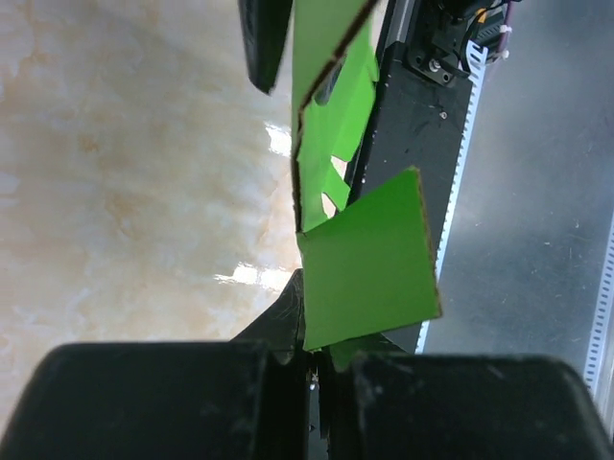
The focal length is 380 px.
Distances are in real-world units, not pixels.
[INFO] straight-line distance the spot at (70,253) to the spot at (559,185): 58cm
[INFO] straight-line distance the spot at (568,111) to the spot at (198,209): 53cm
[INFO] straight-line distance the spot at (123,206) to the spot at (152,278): 6cm
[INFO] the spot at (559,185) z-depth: 52cm
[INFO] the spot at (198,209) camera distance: 30cm
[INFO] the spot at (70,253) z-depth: 26cm
